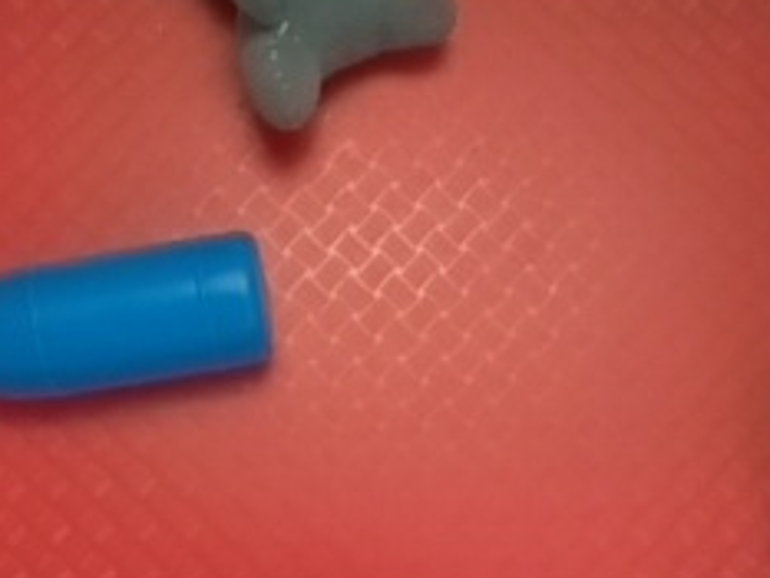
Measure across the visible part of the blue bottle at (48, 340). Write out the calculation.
Physical size ≈ 3.0 cm
Edges: (37, 268), (57, 395)
Size in pixels = sqrt((57 - 37)^2 + (395 - 268)^2) = 129 px
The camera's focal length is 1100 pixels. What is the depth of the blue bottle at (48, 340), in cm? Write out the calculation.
Depth = focal length * physical size / size in pixels = 1100 * 3.0 / 129 = 25.6 cm
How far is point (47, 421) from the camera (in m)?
0.278
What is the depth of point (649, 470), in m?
0.282
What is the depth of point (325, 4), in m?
0.261
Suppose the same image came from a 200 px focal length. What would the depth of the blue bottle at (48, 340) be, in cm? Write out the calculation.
Depth = focal length * physical size / size in pixels = 200 * 3.0 / 129 = 4.7 cm
